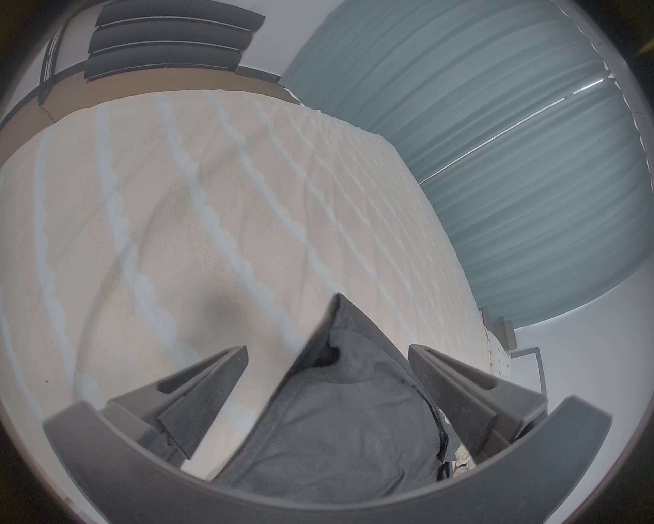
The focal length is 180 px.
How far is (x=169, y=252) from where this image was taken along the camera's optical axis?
108mm

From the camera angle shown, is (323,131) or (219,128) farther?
(323,131)

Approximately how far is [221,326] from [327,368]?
0.104 metres

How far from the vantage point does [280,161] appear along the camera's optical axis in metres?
0.225

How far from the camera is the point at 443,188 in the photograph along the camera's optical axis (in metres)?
1.078

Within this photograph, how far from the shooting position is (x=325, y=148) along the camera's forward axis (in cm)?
32.6

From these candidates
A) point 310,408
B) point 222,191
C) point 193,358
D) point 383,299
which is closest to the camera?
point 193,358

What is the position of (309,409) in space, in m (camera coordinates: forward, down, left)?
(0.125, 0.125, 0.014)

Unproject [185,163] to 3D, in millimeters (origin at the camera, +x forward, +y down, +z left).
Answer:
(132, -97, 139)

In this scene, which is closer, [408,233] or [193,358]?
[193,358]

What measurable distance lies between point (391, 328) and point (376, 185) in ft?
1.134

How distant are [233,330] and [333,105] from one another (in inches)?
69.30

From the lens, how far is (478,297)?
1.307 meters

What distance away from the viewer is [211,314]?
0.378 feet

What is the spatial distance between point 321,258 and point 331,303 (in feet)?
0.177

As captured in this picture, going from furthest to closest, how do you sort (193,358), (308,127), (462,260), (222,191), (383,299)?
(462,260) > (308,127) > (383,299) > (222,191) > (193,358)

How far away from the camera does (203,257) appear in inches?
4.93

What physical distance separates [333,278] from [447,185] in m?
1.332

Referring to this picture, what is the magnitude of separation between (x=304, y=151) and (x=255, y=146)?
9.7 centimetres

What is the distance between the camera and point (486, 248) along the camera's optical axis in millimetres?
1084

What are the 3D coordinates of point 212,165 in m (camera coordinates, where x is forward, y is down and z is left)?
(0.153, -0.103, 0.120)

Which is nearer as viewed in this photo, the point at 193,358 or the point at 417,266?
the point at 193,358

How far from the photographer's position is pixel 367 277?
0.822 ft
